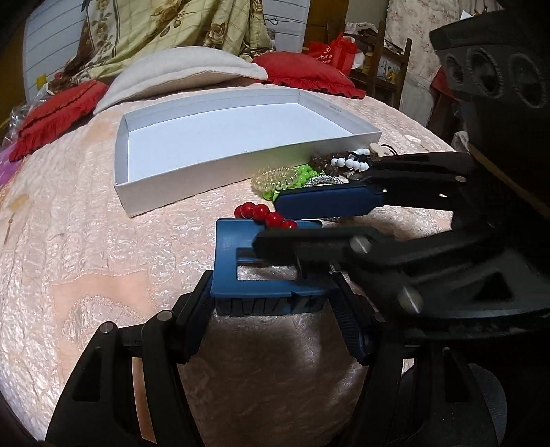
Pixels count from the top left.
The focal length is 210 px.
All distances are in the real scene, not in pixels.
line length the point at (255, 91) to the point at (375, 141) = 22.4 centimetres
estimated 3D distance, the point at (138, 100) to the point at (294, 226) = 49.2 centimetres
the point at (138, 100) camera depth = 35.3 centimetres
the point at (213, 125) vs the point at (375, 192) nearer = The point at (375, 192)
the point at (294, 226)-to-point at (375, 141) depth gap = 15.5 centimetres
